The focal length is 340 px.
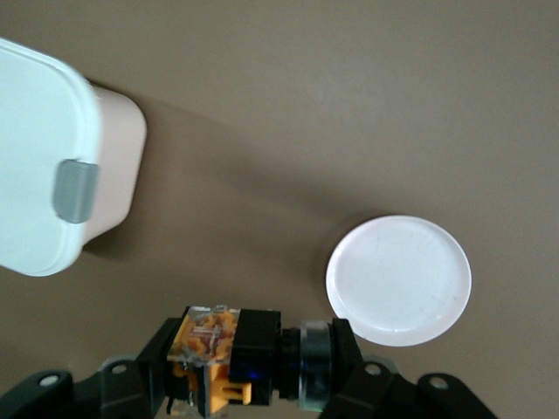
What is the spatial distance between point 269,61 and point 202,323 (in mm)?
377

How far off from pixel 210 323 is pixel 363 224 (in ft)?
1.071

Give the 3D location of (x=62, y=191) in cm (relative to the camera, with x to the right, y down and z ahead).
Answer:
(-22.7, -2.0, 34.7)

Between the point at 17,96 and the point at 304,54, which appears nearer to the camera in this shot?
the point at 17,96

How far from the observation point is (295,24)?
1.370 ft

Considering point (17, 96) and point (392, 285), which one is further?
point (392, 285)

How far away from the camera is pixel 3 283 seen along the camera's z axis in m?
0.579

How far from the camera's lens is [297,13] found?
16.32 inches

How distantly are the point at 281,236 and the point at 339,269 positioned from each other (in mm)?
92

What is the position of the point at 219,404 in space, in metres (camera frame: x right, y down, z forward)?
(-0.023, 0.072, 0.125)

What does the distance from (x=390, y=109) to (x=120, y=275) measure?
0.470 m

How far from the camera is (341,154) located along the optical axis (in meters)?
0.441

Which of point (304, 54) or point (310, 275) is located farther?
point (310, 275)

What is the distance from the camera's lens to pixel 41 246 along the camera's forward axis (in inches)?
14.42

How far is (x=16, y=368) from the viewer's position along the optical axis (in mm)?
615

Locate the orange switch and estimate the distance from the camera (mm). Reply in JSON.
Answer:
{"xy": [230, 353], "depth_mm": 125}

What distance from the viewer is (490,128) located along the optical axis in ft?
1.331

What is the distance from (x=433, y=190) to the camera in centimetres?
43.1
